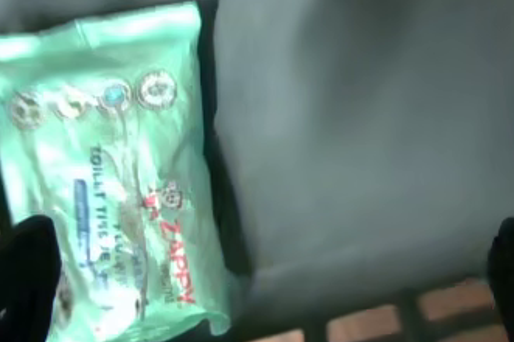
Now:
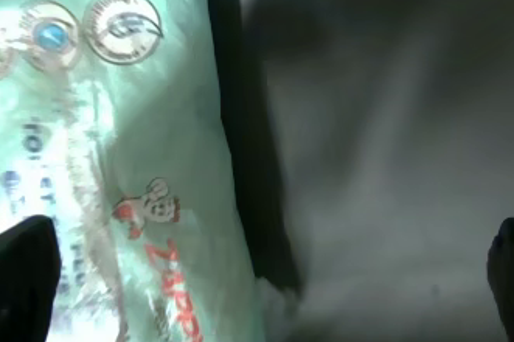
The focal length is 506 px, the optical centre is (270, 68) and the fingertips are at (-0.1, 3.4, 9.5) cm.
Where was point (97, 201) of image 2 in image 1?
[134, 193]
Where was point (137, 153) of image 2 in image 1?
[160, 164]
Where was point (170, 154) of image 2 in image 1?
[178, 166]
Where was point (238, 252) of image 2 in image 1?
[214, 235]
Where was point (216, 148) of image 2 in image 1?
[202, 167]
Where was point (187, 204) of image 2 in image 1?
[187, 196]
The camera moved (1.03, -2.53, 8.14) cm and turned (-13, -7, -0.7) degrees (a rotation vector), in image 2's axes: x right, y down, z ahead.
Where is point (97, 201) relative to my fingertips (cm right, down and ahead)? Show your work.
Match in image 1: (134, 193)
Lens distortion: small
Without the rotation = (134, 193) rotated by (13, 7, 0.7) degrees = (201, 73)
Shift in y = 73 - 201 = -128 px
Pixels from centre = 73 - 68 = 5 px
Depth = (focal length * move down - pixels from centre * move ahead) / shift = (506 * (-2.53) - 5 * 8.14) / (-128) = (-1280.18 - 40.7) / (-128) = -1320.88 / (-128) = 10.3 cm
Right of the camera = (x - centre x) * depth / focal length = (97 - 270) * 10.3 / 506 = -3.5 cm
Down from the camera = (y - centre y) * depth / focal length = (201 - 68) * 10.3 / 506 = 2.7 cm
From the fingertips = (right, down, depth) - fingertips = (-3.5, 2.7, 10.3) - (-0.1, 3.4, 9.5) = (-3.4, -0.7, 0.8) cm
If I closed now, would that point be between the fingertips? maybe
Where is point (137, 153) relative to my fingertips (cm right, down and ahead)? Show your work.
Match in image 1: (160, 164)
Lens distortion: small
Without the rotation = (160, 164) rotated by (13, 7, 0.7) degrees = (224, 46)
Shift in y = 46 - 153 = -107 px
Pixels from centre = 46 - 68 = -22 px
Depth = (focal length * move down - pixels from centre * move ahead) / shift = (506 * (-2.53) - (-22) * 8.14) / (-107) = (-1280.18 - (-179.08)) / (-107) = -1101.1 / (-107) = 10.3 cm
Right of the camera = (x - centre x) * depth / focal length = (137 - 270) * 10.3 / 506 = -2.7 cm
Down from the camera = (y - centre y) * depth / focal length = (153 - 68) * 10.3 / 506 = 1.7 cm
From the fingertips = (right, down, depth) - fingertips = (-2.7, 1.7, 10.3) - (-0.1, 3.4, 9.5) = (-2.6, -1.7, 0.8) cm
If I closed now, would that point be between the fingertips? maybe
